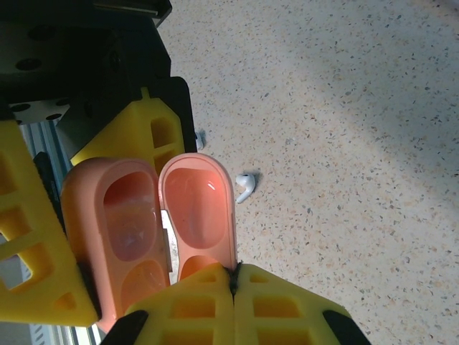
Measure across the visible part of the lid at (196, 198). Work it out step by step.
Real size ≈ 3.4 cm
Opposite edges: (188, 153), (208, 263)
Size in pixels = sqrt((208 - 188)^2 + (263 - 153)^2) = 112 px
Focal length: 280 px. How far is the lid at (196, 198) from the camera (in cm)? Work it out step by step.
Depth = focal length * real size / size in pixels = 280 * 3.4 / 112 = 8.5 cm
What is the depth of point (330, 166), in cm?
25.8
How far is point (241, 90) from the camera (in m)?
0.33
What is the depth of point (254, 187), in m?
0.29
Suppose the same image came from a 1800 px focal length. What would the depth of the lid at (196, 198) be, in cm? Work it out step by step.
Depth = focal length * real size / size in pixels = 1800 * 3.4 / 112 = 54.6 cm
